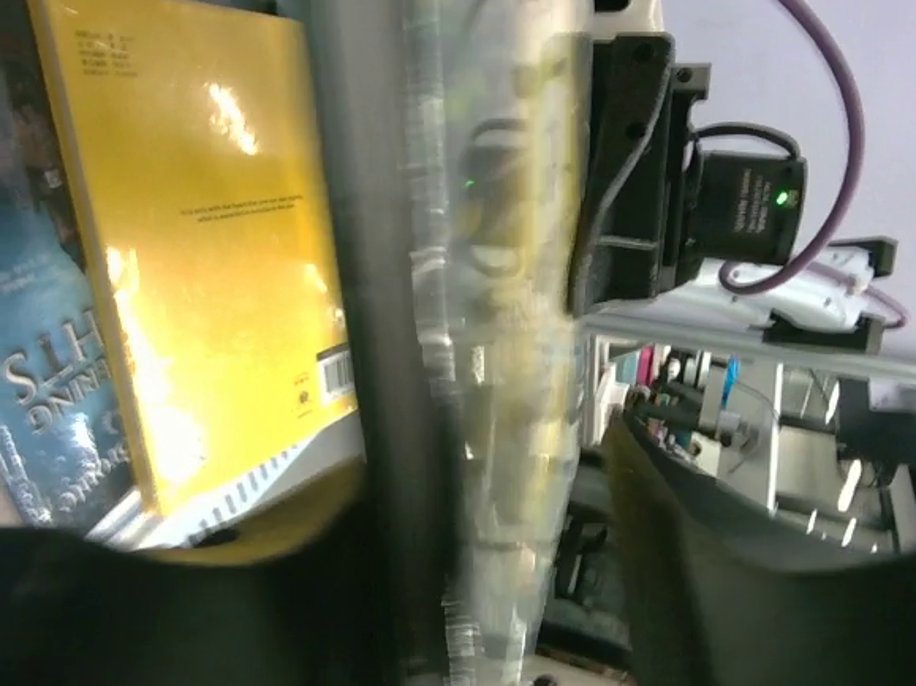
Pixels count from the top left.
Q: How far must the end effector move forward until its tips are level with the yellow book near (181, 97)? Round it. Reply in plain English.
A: 16cm in the pointing direction.
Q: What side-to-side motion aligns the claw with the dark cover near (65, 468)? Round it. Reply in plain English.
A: It's 17cm left.
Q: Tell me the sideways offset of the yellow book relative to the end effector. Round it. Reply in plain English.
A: My estimate is 14cm left.
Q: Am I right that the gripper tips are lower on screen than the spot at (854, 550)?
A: No.
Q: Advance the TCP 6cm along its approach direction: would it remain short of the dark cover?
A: no
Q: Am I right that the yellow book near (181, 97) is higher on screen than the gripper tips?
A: Yes.
